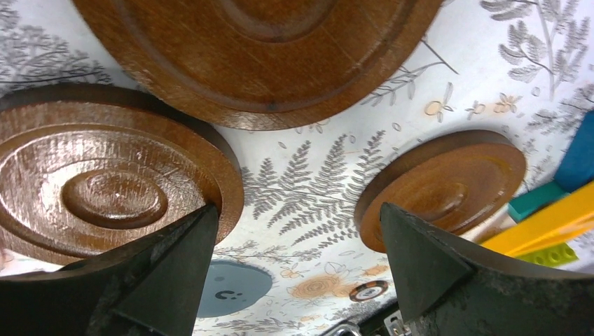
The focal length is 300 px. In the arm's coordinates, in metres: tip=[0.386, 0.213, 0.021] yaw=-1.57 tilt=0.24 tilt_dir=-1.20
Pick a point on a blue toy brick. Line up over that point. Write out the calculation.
Blue toy brick: pixel (574, 175)
Where the gripper would land: (291, 182)
Error right in the picture ≈ 0.189 m
Error up in the picture ≈ -0.026 m, after correcting for the viewing angle (in raw pixels, the point is above the landing spot)
Picture right, in the arm's axes = (cos(yaw), sin(yaw)) = (cos(-1.57), sin(-1.57)) = (0.001, -1.000)
Picture up, in the arm's axes = (-sin(yaw), cos(yaw)) = (1.000, 0.001)
Move = error right * picture right + error up * picture up = 0.189 * (0.001, -1.000) + (-0.026) * (1.000, 0.001) = (-0.026, -0.189) m
New position = tip + move = (0.386, 0.213) + (-0.026, -0.189) = (0.360, 0.024) m
Length of the move = sqrt((-0.026)^2 + (-0.189)^2) = 0.191 m
Lined up already (within 0.02 m)? 0.191 >= 0.02, so no
